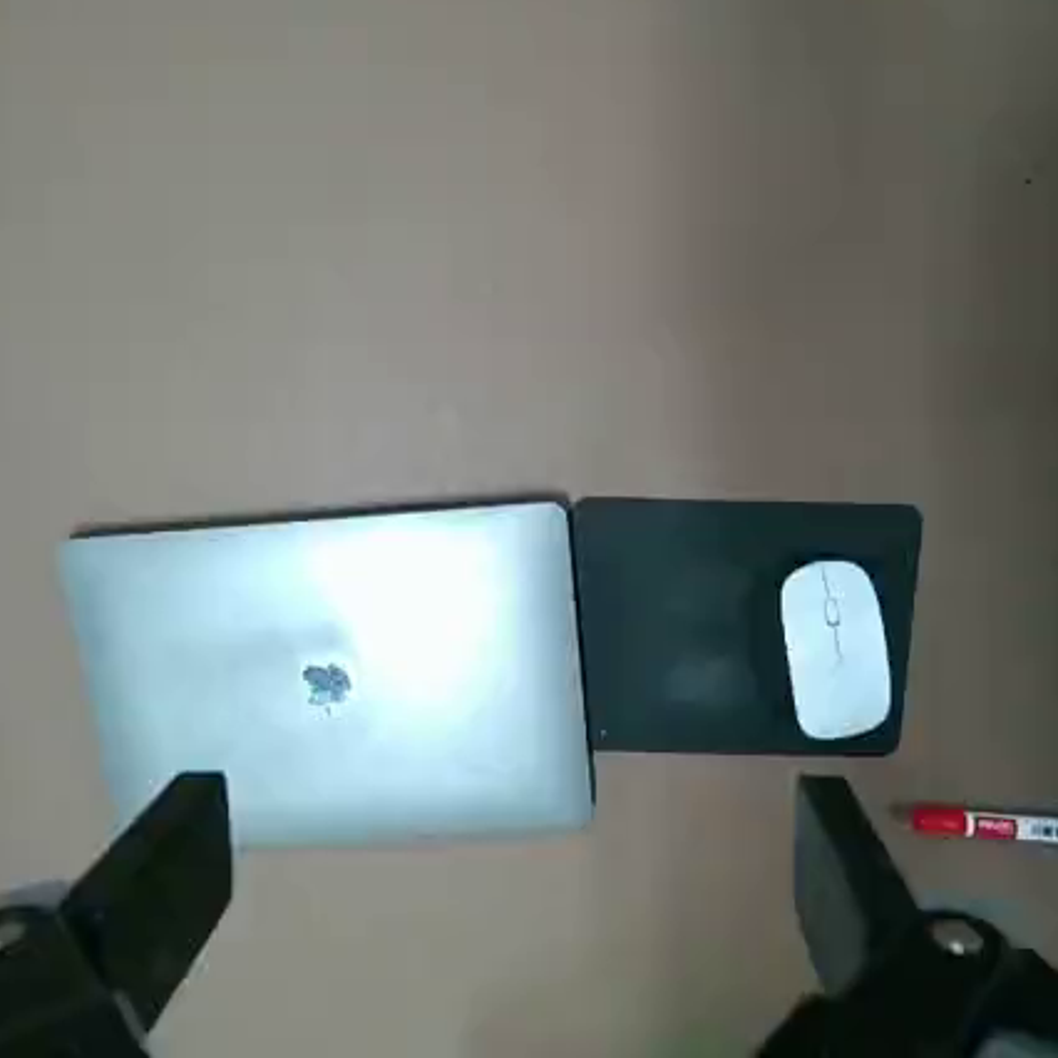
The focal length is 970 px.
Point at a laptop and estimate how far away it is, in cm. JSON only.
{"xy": [376, 671], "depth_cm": 58.9}
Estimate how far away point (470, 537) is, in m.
0.570
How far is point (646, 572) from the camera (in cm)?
58.1
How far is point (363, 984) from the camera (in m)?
0.647
